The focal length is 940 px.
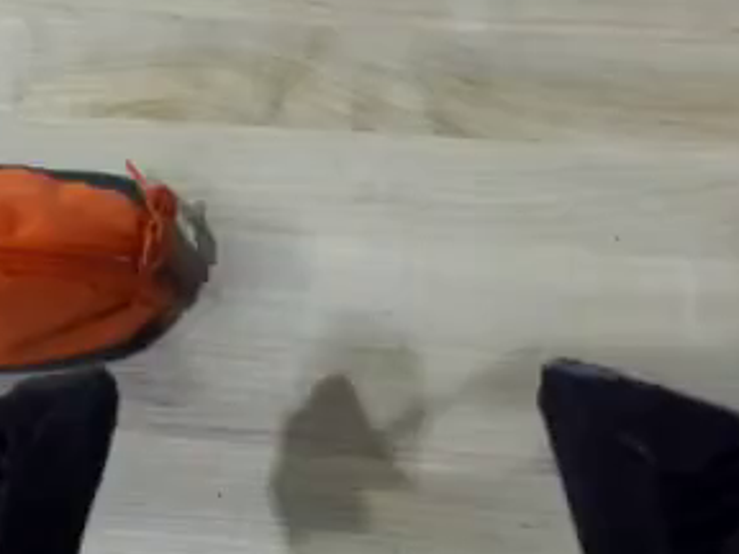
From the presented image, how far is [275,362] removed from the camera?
1.283 ft

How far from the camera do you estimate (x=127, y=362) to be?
1.297ft

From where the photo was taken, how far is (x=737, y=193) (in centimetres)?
38.8

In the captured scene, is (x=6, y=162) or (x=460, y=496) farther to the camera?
(x=6, y=162)

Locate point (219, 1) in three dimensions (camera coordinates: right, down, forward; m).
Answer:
(-0.067, -0.122, 0.417)

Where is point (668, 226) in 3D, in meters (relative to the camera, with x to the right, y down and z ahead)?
(0.120, -0.020, 0.388)

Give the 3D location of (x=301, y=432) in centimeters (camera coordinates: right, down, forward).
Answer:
(-2.8, 6.5, 38.6)

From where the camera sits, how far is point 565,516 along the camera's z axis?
37.3cm

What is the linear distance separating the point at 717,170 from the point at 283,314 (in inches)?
7.33

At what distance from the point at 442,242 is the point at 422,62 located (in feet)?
0.257

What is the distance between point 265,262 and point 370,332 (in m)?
0.054

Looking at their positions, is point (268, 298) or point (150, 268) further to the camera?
point (268, 298)

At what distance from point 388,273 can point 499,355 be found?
0.057 metres

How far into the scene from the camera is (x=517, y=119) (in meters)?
0.399

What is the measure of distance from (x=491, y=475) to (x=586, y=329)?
2.78 inches

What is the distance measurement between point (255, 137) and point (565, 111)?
131mm

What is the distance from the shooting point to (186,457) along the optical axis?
38.8cm

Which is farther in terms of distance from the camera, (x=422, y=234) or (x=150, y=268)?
(x=422, y=234)

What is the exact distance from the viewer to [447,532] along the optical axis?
0.376 m

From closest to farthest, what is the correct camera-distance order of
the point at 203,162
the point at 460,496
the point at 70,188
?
the point at 70,188 → the point at 460,496 → the point at 203,162

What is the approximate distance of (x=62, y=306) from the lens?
0.347 meters

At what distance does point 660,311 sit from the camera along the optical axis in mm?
383

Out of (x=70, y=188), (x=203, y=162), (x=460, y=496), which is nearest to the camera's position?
(x=70, y=188)
